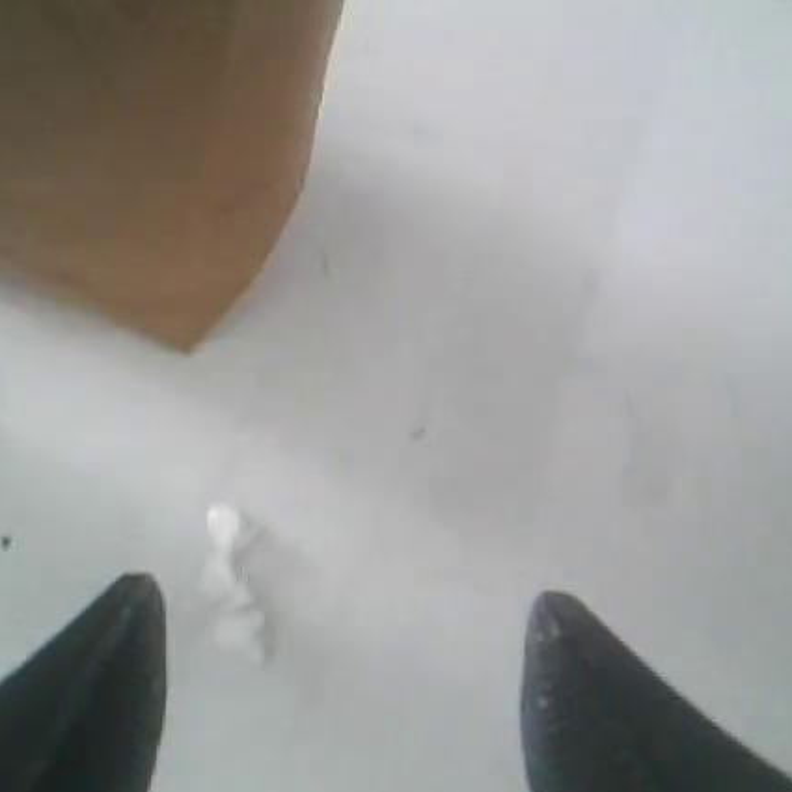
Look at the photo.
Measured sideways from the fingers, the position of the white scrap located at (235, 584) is 4.9 centimeters to the left.
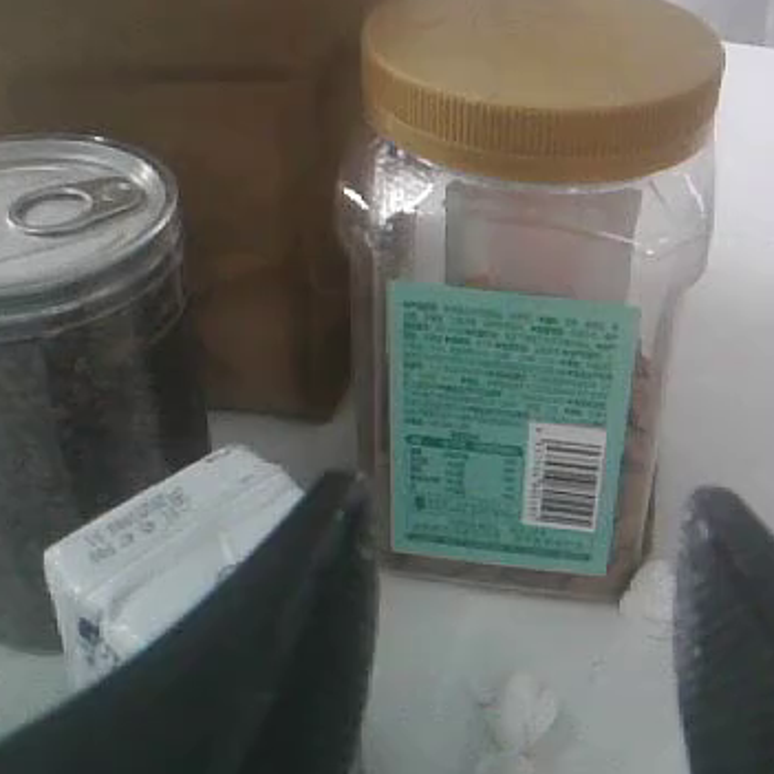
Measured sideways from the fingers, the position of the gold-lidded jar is 0.3 centimeters to the right.
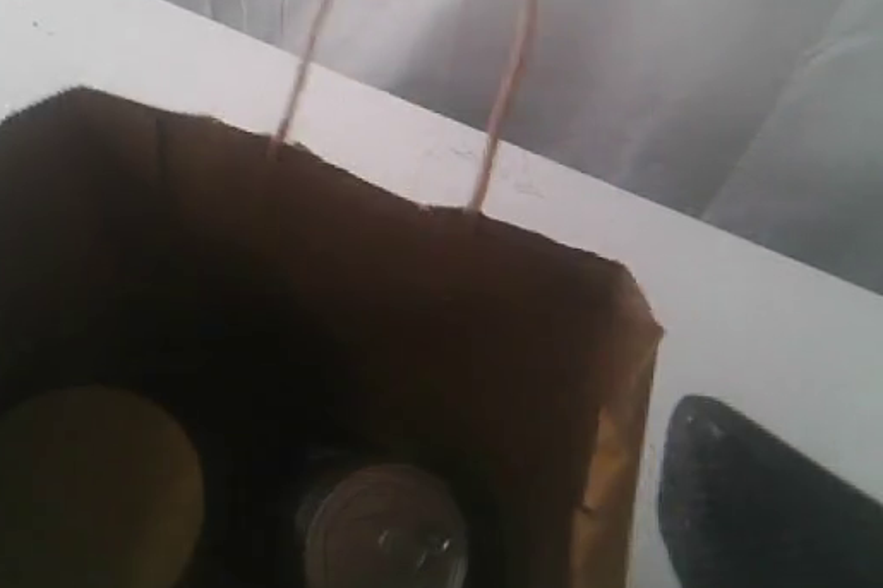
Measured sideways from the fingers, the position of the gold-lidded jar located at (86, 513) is 8.0 centimeters to the left.
